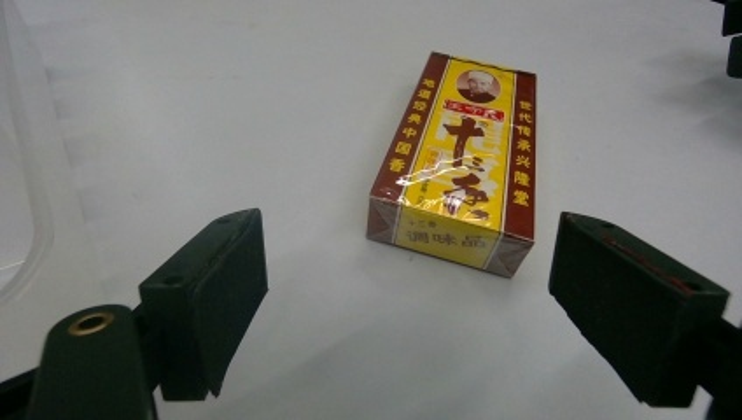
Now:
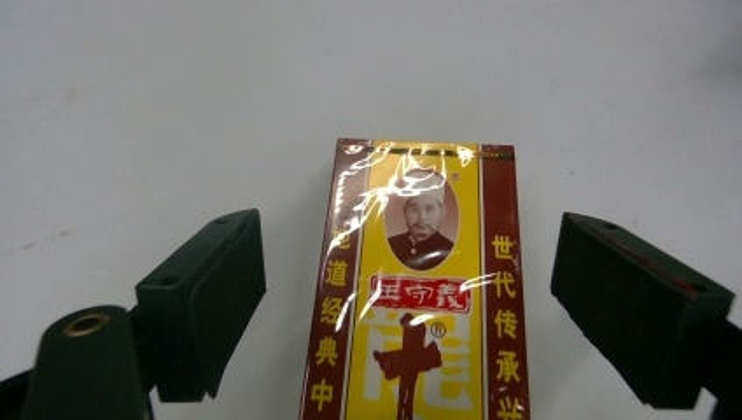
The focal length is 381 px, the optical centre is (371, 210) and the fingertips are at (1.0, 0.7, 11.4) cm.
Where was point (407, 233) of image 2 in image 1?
[469, 89]
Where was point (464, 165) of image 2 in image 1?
[506, 74]
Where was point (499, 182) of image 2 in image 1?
[526, 84]
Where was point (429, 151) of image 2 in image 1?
[485, 65]
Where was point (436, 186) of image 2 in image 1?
[488, 77]
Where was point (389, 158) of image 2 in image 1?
[461, 63]
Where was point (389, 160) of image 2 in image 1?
[461, 64]
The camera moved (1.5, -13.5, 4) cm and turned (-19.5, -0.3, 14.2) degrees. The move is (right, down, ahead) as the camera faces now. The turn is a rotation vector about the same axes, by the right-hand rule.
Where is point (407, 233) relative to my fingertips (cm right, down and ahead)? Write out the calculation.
Same point in image 1: (469, 89)
Lens distortion: small
With the camera's turn undone = (469, 89) rotated by (19.5, 0.3, -14.2) degrees = (434, -105)
Parallax in y = -105 - 233 = -338 px
Pixels from centre = -105 - 210 = -315 px
Depth = (focal length · move down - pixels from centre · move ahead) / parallax = (381 · (-13.5) - (-315) · 4) / (-338) = (-5143.5 - (-1260)) / (-338) = -3883.5 / (-338) = 11.5 cm
Right of the camera = (x - centre x) · depth / focal length = (407 - 371) · 11.5 / 381 = 1.1 cm
Down from the camera = (y - centre y) · depth / focal length = (233 - 210) · 11.5 / 381 = 0.7 cm
Offset = (right, down, depth) - fingertips = (1.1, 0.7, 11.5) - (1.0, 0.7, 11.4) = (0.1, 0.0, 0.1) cm
If I closed now, would that point be between the fingertips? yes
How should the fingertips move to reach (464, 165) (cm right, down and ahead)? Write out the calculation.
Same point in image 1: (506, 74)
Lens distortion: small
With the camera's turn undone = (506, 74) rotated by (19.5, 0.3, -14.2) degrees = (475, -139)
Parallax in y = -139 - 165 = -304 px
Pixels from centre = -139 - 210 = -349 px
Depth = (focal length · move down - pixels from centre · move ahead) / parallax = (381 · (-13.5) - (-349) · 4) / (-304) = (-5143.5 - (-1396)) / (-304) = -3747.5 / (-304) = 12.3 cm
Right of the camera = (x - centre x) · depth / focal length = (464 - 371) · 12.3 / 381 = 3.0 cm
Down from the camera = (y - centre y) · depth / focal length = (165 - 210) · 12.3 / 381 = -1.5 cm
Offset = (right, down, depth) - fingertips = (3.0, -1.5, 12.3) - (1.0, 0.7, 11.4) = (2.0, -2.2, 0.9) cm
If I closed now, would that point be between the fingertips? no
